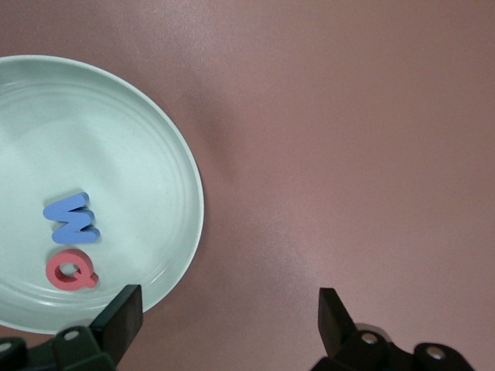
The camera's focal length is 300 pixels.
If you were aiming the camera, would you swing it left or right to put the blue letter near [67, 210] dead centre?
Left.
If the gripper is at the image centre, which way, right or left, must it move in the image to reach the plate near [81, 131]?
Left.
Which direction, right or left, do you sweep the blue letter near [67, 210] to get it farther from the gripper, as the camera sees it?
Left.
